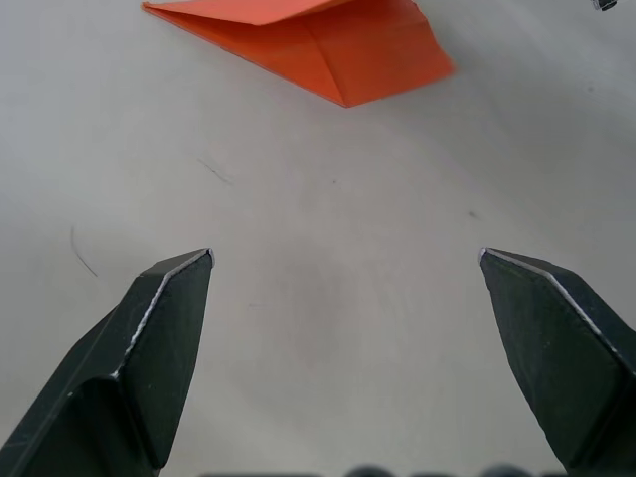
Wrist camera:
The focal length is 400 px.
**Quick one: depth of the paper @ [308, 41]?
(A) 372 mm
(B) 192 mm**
B

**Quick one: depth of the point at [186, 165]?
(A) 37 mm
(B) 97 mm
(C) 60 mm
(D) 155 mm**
D

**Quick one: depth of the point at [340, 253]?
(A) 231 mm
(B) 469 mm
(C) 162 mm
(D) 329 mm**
C

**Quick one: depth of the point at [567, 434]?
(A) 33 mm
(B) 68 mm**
B

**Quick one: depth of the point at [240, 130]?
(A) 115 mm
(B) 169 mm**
B

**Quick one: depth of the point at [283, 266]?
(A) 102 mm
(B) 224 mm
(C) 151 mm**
C

